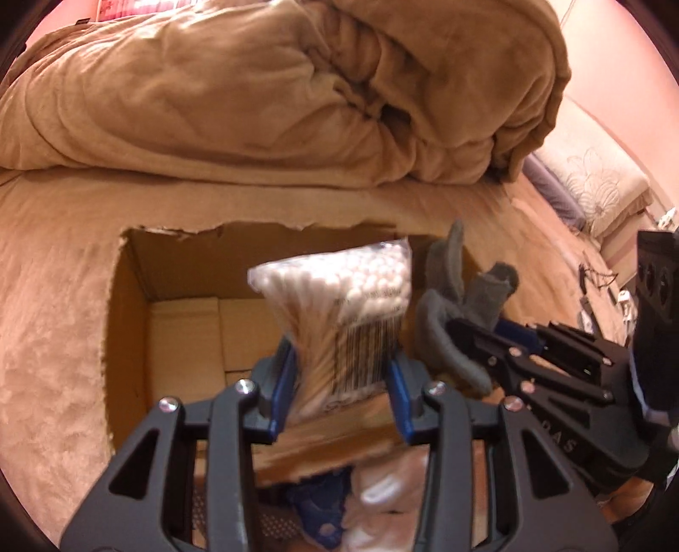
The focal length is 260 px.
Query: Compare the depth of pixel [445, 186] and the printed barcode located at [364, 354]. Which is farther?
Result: Between pixel [445, 186] and the printed barcode located at [364, 354], the one lying at greater depth is pixel [445, 186].
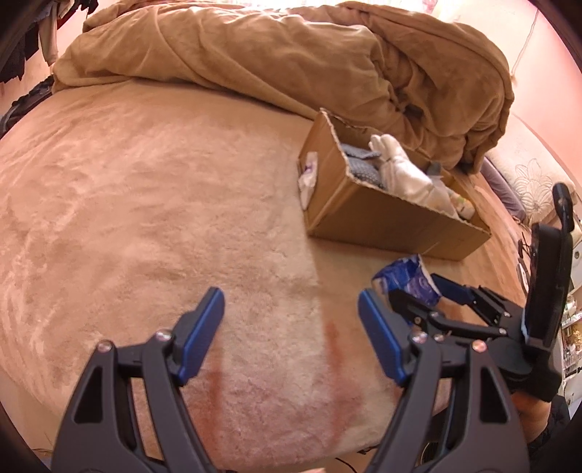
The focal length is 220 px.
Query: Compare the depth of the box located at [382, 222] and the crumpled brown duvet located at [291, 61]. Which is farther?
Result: Between the box located at [382, 222] and the crumpled brown duvet located at [291, 61], the one lying at greater depth is the crumpled brown duvet.
